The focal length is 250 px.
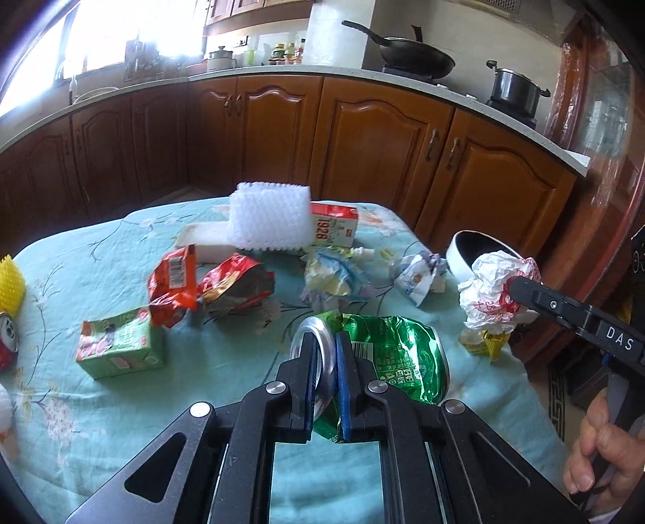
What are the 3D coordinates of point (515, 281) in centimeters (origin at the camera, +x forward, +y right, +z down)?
(14.2, 13.8, 0.3)

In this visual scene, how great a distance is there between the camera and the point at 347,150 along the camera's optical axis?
0.860 metres

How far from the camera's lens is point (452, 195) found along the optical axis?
29.42 inches

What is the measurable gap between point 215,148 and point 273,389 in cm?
151.1

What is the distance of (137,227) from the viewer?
356 mm

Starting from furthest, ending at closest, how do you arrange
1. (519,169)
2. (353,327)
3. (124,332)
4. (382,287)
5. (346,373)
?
1. (519,169)
2. (382,287)
3. (124,332)
4. (353,327)
5. (346,373)

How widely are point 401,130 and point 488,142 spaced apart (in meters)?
0.300

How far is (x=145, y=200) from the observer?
113.8 cm

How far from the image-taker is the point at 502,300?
0.506 ft

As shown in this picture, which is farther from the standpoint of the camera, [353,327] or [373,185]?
[373,185]

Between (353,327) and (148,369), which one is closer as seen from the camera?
(353,327)

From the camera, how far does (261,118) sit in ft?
3.132

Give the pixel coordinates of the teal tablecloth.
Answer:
[101, 439]

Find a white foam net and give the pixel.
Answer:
(270, 220)

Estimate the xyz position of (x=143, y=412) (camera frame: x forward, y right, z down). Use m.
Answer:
(0.157, -0.166, 0.124)

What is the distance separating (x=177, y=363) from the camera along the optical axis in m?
0.205

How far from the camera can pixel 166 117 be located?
3.136 feet

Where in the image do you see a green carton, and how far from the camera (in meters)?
(121,343), 0.168 meters

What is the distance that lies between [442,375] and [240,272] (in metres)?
0.193

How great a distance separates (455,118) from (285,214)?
2.375 ft

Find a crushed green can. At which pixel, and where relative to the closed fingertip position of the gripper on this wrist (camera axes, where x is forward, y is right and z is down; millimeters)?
(399,357), offset (-9, 39, 7)
